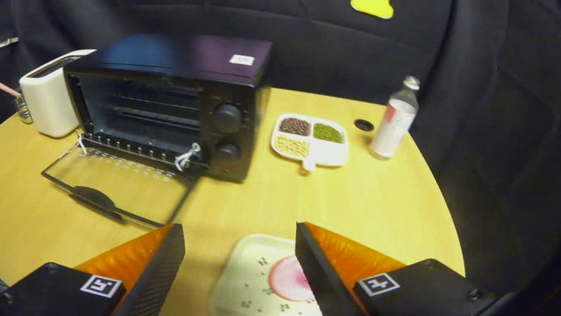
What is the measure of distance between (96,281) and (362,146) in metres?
0.517

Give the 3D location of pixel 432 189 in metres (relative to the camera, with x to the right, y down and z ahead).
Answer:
(0.315, 0.082, 0.425)

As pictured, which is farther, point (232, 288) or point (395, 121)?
point (395, 121)

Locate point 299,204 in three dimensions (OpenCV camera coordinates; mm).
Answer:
(31, 83, 372)

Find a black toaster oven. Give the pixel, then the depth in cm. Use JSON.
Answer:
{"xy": [173, 101], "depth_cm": 42.1}

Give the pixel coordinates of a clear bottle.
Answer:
[396, 120]

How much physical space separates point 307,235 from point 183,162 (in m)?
0.267

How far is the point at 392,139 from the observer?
0.459 meters

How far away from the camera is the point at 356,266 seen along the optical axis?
9.7 cm

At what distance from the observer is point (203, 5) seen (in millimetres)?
592

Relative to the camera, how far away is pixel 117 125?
411mm

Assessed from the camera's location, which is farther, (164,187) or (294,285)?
(164,187)

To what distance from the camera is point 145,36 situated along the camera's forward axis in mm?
391

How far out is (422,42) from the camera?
2.342 ft

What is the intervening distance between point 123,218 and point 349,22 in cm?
85.2

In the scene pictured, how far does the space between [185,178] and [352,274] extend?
0.341 m

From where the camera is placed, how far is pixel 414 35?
2.280 feet

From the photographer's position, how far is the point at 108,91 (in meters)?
0.380

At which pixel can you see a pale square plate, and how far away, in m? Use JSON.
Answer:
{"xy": [247, 291], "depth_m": 0.249}

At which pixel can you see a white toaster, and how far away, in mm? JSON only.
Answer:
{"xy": [50, 94], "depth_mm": 298}
